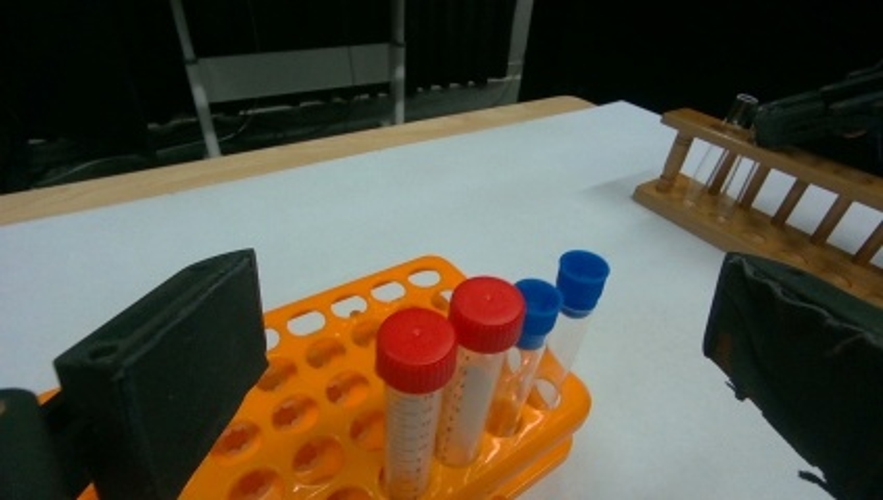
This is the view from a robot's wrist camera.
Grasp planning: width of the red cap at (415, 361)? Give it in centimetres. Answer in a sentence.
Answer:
The physical width of the red cap at (415, 361) comes out to 1.9 cm.
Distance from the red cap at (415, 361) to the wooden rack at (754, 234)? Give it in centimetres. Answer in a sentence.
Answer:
Measured in 3D, the distance from the wooden rack at (754, 234) to the red cap at (415, 361) is 37.5 cm.
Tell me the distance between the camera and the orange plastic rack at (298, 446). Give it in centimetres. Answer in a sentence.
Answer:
The camera sees the orange plastic rack at (298, 446) at a depth of 16.7 cm.
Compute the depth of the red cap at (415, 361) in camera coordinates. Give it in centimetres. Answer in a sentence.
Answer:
From the lens, the red cap at (415, 361) is about 10.8 cm away.
